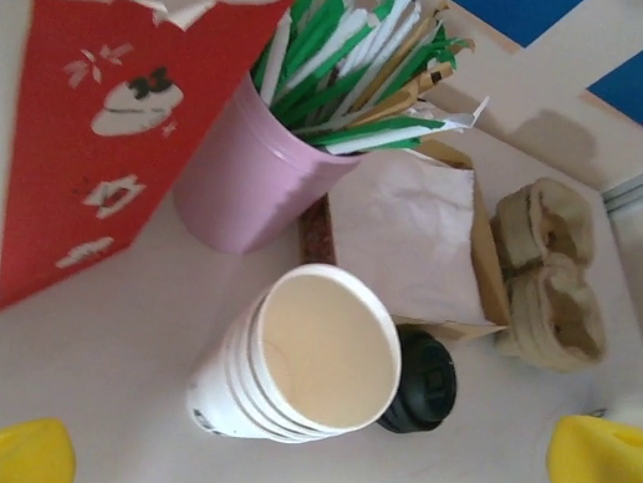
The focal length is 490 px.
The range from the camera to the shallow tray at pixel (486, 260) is 0.547 meters.
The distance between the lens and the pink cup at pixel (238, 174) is 0.343 meters.
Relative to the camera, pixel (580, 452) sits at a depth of 0.085 meters.
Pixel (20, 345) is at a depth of 0.309 meters.
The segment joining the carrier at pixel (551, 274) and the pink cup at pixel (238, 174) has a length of 0.372 meters.
